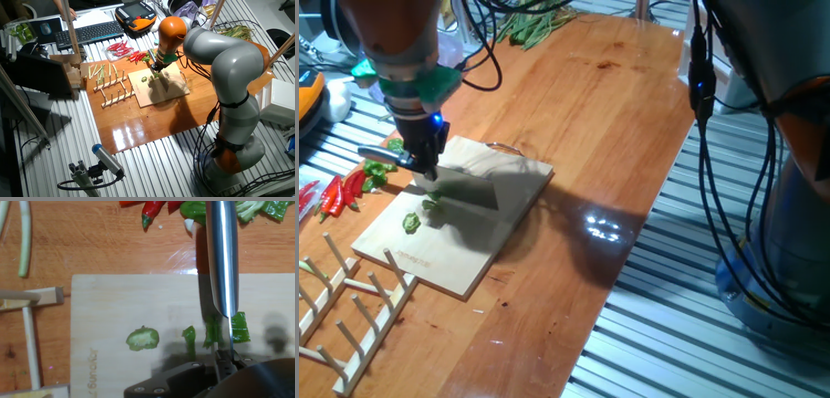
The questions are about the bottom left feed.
camera depth of the chili peppers at 142,337 (centimetres) = 29.2
width across the chili peppers at 142,337 (centimetres) = 2.4
the knife at 222,251 z-depth (centimetres) = 18.5
the chili peppers at 142,337 real-world length (centimetres) = 3.7
the cutting board at 112,308 camera range (centimetres) = 29.4
